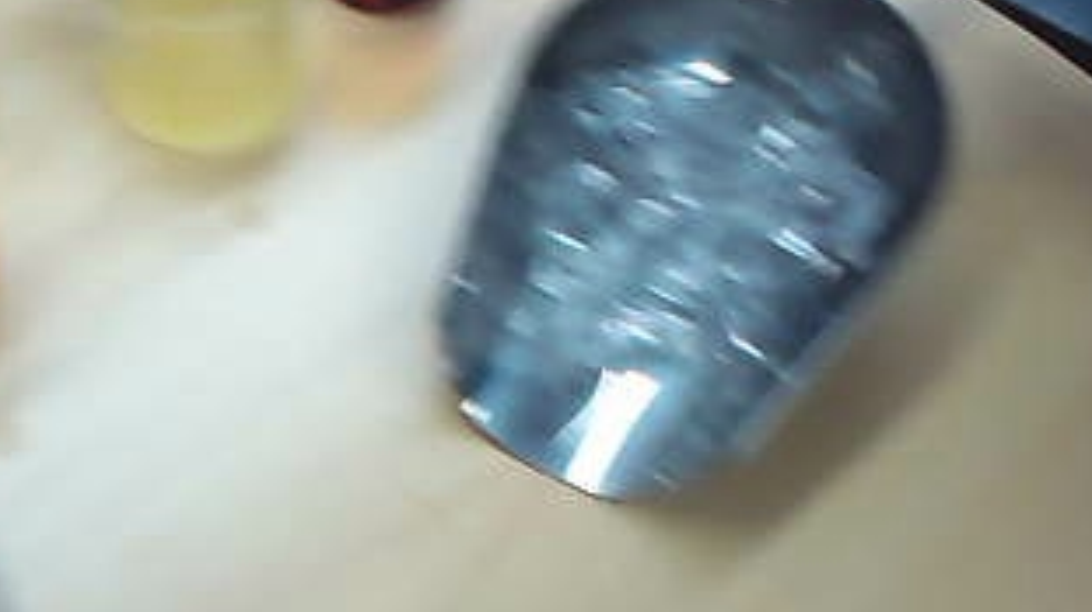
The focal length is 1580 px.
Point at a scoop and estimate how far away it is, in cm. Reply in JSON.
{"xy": [715, 166], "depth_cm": 44.4}
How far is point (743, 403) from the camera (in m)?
0.413
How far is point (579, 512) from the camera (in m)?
0.413
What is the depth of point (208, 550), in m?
0.399
